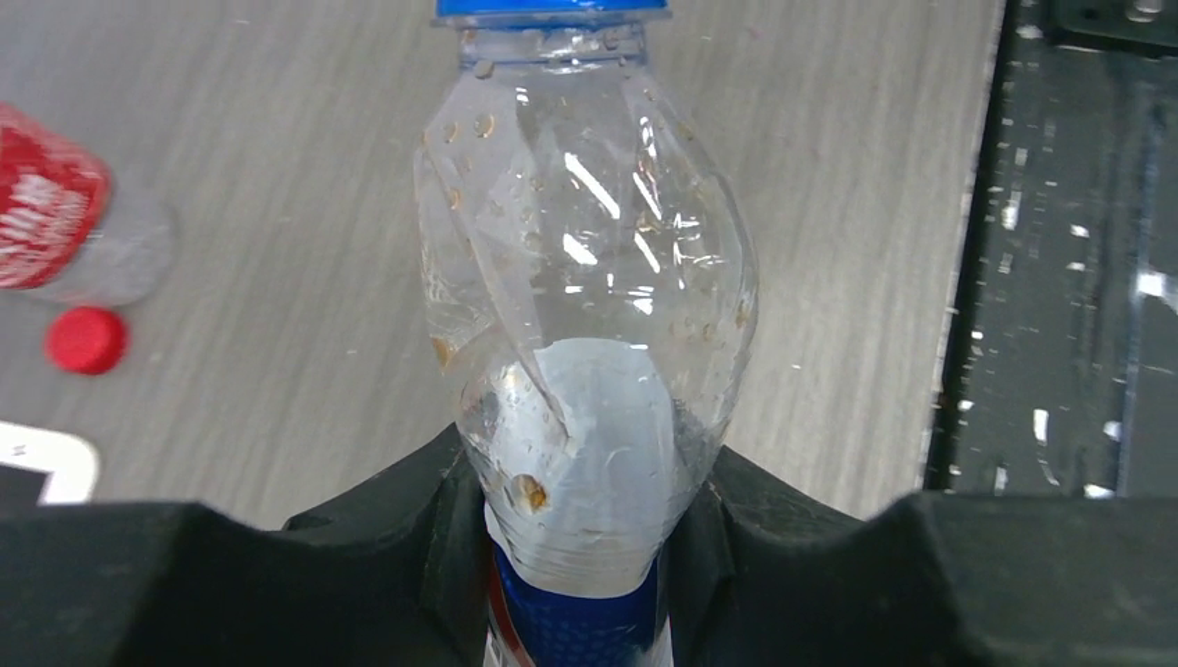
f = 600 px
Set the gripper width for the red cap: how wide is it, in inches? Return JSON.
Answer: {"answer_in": 1.3}
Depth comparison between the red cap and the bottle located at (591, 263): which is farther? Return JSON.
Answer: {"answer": "red cap"}
